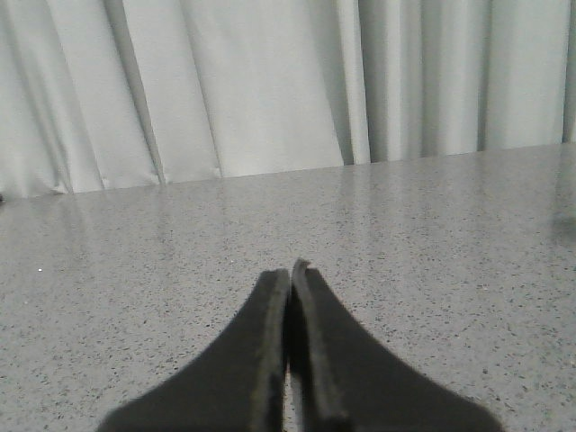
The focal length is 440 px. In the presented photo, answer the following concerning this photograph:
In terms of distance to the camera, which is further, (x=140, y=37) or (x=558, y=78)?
(x=558, y=78)

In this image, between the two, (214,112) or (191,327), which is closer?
(191,327)

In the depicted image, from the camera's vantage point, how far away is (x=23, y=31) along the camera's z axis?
62.9 centimetres

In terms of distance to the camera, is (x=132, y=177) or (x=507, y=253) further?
(x=132, y=177)

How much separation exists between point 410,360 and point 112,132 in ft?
1.860

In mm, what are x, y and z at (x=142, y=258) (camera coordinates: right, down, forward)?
(-142, 61, 431)

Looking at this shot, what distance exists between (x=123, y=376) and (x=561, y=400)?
0.778 feet

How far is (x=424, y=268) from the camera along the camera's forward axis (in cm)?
35.8

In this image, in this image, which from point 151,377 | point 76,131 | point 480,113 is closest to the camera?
point 151,377

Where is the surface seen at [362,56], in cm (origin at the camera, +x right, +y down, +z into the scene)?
(11.0, -20.9, 66.3)

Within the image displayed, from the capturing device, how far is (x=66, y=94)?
653 millimetres

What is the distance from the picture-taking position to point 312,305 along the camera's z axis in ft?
0.320

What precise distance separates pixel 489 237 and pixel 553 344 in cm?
15.6

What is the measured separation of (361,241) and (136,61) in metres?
0.429

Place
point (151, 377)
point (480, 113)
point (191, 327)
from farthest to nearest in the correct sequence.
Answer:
point (480, 113) > point (191, 327) > point (151, 377)

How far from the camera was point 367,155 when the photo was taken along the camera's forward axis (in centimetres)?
70.7

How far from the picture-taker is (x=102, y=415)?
0.778 feet

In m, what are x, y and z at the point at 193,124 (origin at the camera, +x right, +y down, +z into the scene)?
(-0.144, -0.108, 0.672)

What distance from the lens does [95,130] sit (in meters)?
0.668

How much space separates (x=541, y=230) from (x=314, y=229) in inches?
8.28

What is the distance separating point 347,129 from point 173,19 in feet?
0.990

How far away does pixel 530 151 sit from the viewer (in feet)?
2.227

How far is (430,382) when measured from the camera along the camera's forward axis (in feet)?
0.222
